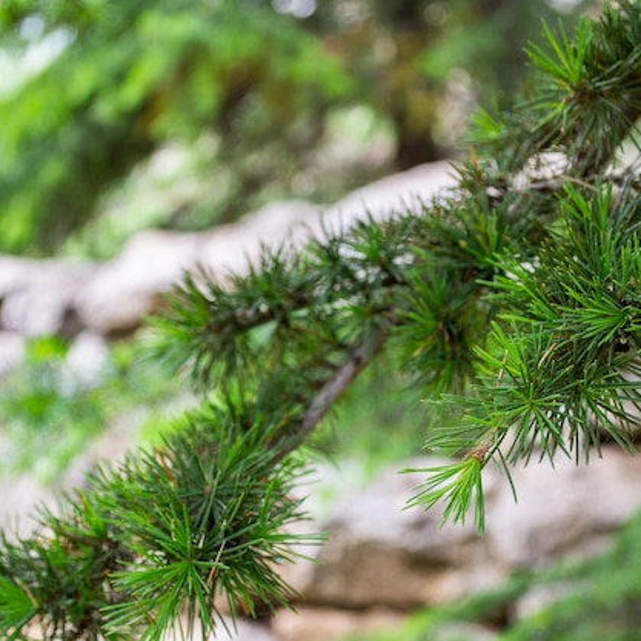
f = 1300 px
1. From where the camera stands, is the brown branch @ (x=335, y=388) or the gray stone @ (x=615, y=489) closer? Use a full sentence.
Looking at the brown branch @ (x=335, y=388) and the gray stone @ (x=615, y=489), the camera sits closer to the brown branch.
